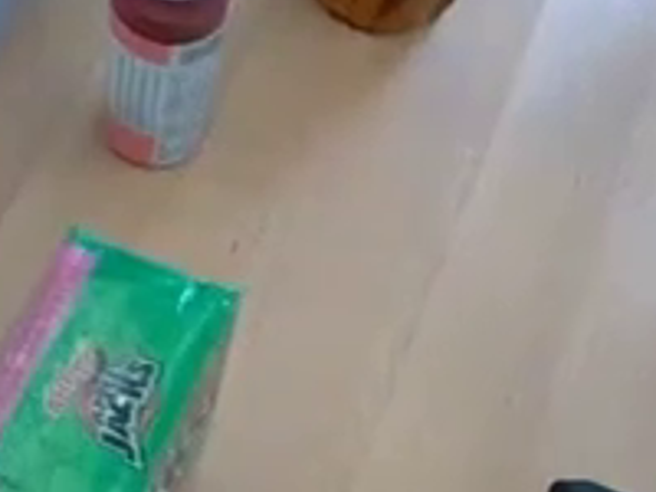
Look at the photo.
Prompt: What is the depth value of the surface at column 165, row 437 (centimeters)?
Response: 20 centimeters

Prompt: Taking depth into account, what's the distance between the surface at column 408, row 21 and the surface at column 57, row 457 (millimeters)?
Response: 266 millimeters

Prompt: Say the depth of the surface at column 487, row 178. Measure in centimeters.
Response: 40 centimeters

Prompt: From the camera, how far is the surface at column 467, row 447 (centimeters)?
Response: 35 centimeters

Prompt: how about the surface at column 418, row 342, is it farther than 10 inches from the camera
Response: yes

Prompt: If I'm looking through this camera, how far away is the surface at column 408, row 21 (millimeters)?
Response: 412 millimeters

